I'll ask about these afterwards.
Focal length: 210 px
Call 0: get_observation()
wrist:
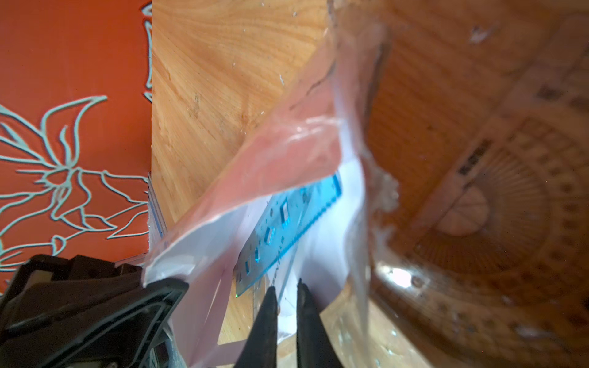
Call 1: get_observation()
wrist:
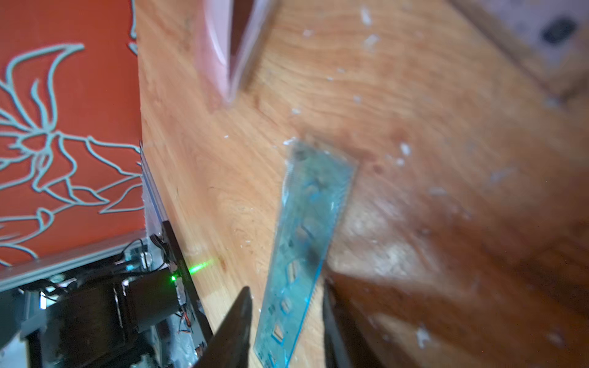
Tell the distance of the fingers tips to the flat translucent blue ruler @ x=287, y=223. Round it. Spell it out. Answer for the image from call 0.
three centimetres
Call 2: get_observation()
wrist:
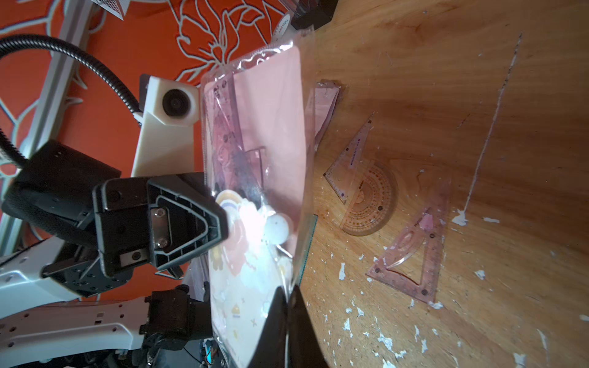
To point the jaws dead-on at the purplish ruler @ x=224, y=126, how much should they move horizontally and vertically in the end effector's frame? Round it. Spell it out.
left four centimetres, up six centimetres
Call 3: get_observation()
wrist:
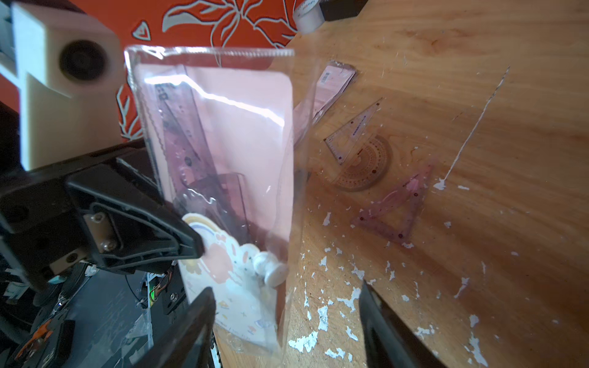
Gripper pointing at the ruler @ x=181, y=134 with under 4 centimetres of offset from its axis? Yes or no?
no
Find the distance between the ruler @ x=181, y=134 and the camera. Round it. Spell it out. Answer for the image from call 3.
ten centimetres
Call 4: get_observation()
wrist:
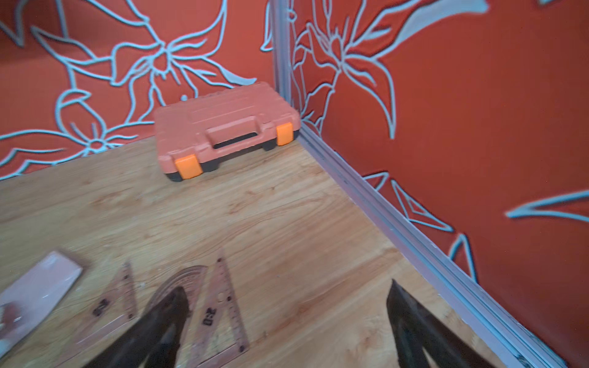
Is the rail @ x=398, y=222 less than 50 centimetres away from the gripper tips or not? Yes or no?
yes
